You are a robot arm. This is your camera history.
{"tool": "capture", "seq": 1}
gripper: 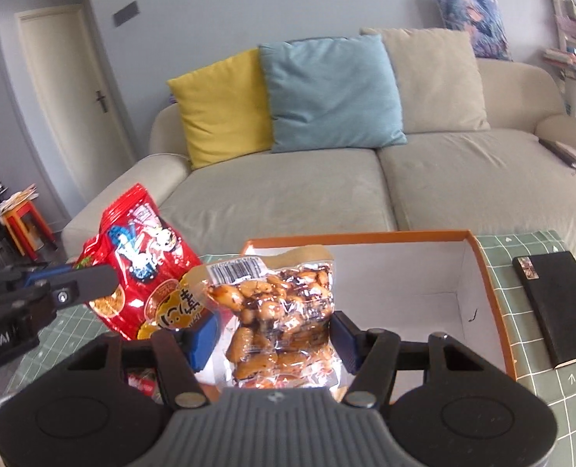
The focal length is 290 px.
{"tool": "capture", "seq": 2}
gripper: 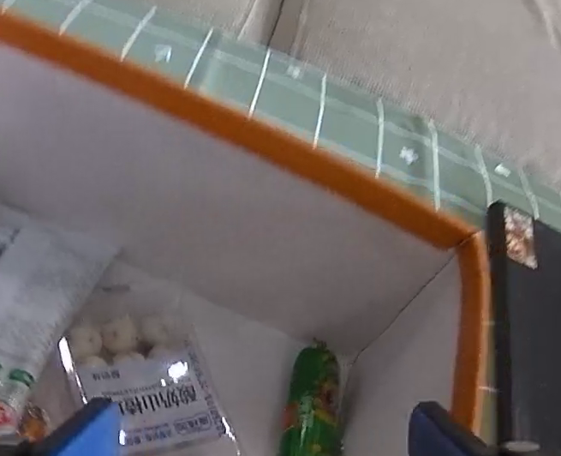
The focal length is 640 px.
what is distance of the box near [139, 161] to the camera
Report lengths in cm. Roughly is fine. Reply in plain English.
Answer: It's 25 centimetres away.
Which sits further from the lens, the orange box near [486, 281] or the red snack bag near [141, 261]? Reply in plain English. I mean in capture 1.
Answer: the orange box
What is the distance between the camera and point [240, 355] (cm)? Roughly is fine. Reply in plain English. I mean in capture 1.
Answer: Its depth is about 12 centimetres.
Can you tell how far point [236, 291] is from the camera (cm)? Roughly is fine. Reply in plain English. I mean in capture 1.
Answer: Somewhere near 12 centimetres.
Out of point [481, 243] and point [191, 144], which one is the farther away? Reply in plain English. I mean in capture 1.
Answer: My answer is point [191, 144].
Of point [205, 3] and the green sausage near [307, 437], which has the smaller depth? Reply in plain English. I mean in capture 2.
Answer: The nearer one is the green sausage near [307, 437].
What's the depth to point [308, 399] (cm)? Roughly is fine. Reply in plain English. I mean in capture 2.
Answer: Depth: 28 centimetres.
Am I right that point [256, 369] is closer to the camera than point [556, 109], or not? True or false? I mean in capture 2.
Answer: True.
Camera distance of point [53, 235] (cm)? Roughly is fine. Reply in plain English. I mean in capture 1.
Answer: Approximately 200 centimetres.
